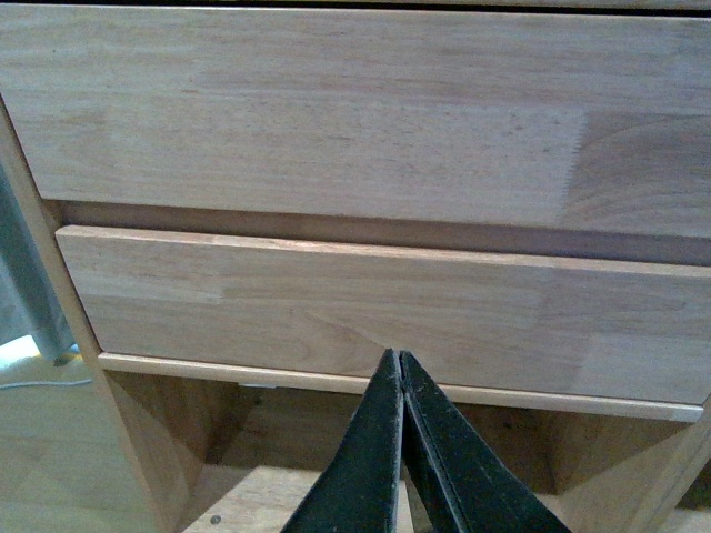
Question: depth of the surface at (601, 233)
(Unit: centimetres)
Answer: 31.1 centimeters

Question: need distance the surface at (413, 124) to the surface at (330, 120)
(Unit: centimetres)
Answer: 5.3 centimeters

Question: Can you tell how far the surface at (663, 160) is from the camera? (Unit: centimetres)
Answer: 27.5 centimeters

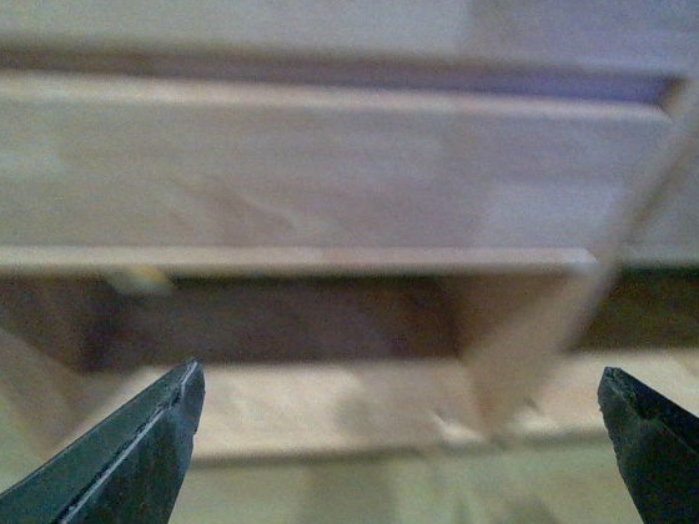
Question: depth of the surface at (508, 127)
(Unit: centimetres)
Answer: 33.7 centimeters

Question: need distance the surface at (508, 127) to the surface at (405, 520)
(Unit: centimetres)
Answer: 51.2 centimeters

Question: Can you tell how far the surface at (190, 408) is from the camera? (Unit: centimetres)
Answer: 9.4 centimeters

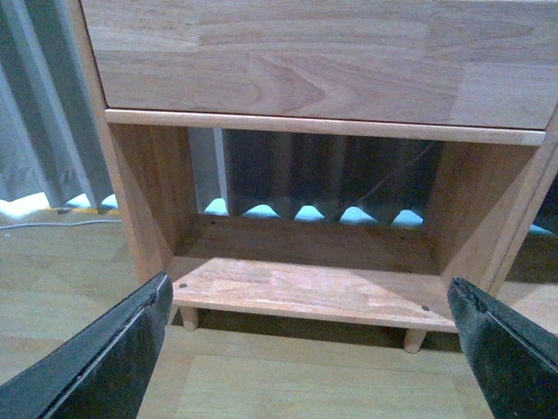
Question: depth of the light wooden floor seen at (261, 385)
(Unit: centimetres)
Answer: 66.1 centimeters

Question: need distance the light wooden floor seen at (261, 385) to the grey curtain seen at (39, 130)
(Unit: centimetres)
Answer: 87.3 centimeters

Question: Can you tell how far the grey curtain seen at (39, 130) is from the camera? (Unit: centimetres)
Answer: 93.5 centimeters

